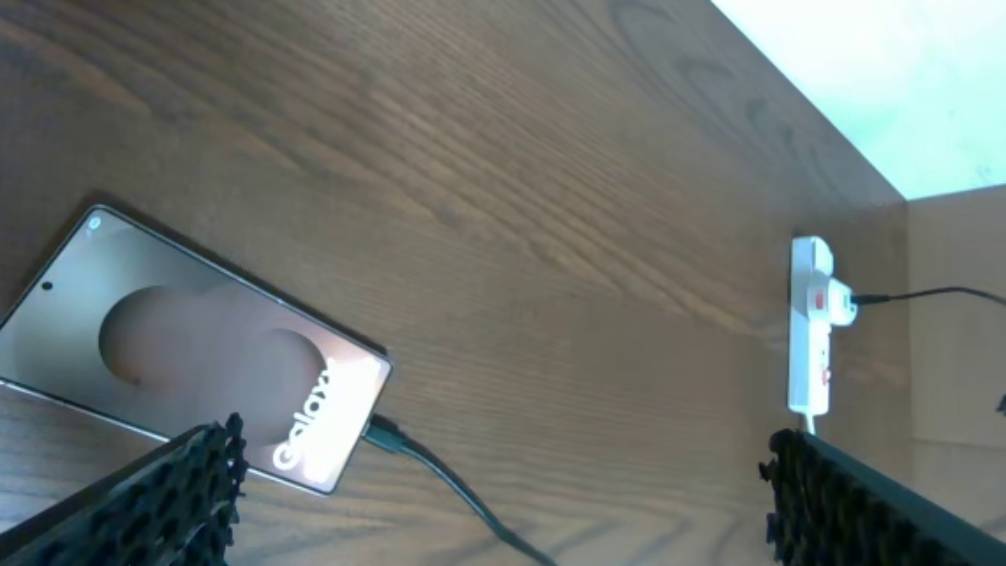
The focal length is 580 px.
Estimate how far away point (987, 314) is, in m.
0.891
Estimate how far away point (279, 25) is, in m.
0.309
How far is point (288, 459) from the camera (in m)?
0.285
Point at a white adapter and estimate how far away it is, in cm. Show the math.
Location: (821, 307)
Edge pixels: (821, 413), (824, 240)
Apparent size = sqrt((824 - 821)^2 + (413 - 240)^2) = 173 px
Real size ≈ 20.2 cm
Distance from the camera = focal length * real size / apparent size = 580 * 20.2 / 173 = 67.7 cm
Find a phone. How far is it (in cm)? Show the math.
Location: (145, 335)
Edge pixels: (30, 284), (359, 438)
Apparent size = sqrt((359 - 30)^2 + (438 - 284)^2) = 363 px
Real size ≈ 16.2 cm
Distance from the camera = focal length * real size / apparent size = 580 * 16.2 / 363 = 25.9 cm
